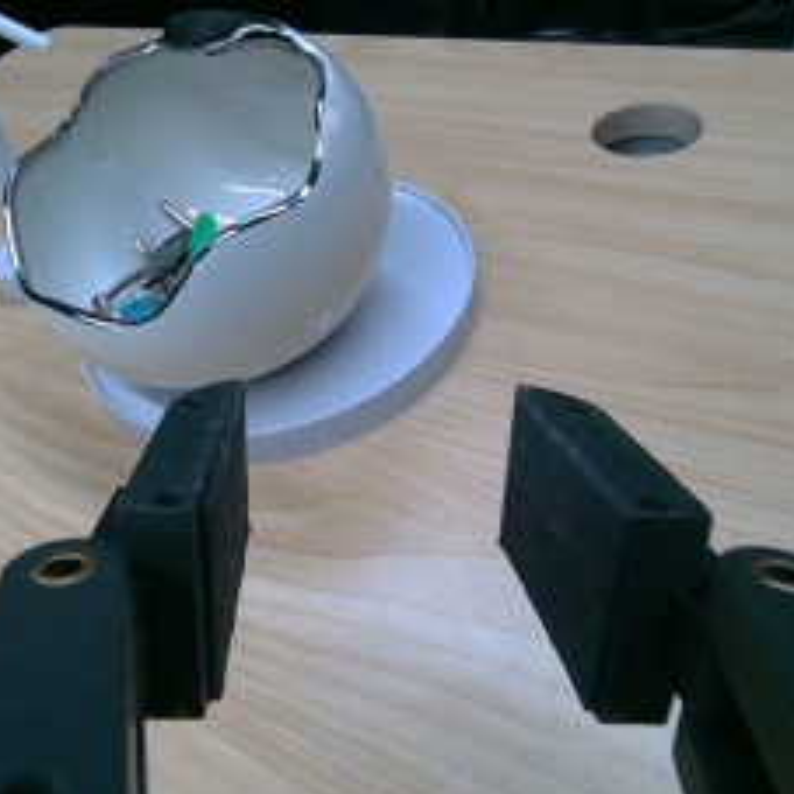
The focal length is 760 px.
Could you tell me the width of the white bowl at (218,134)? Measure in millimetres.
119 mm
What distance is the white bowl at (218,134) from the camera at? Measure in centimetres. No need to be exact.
Close to 31 cm.
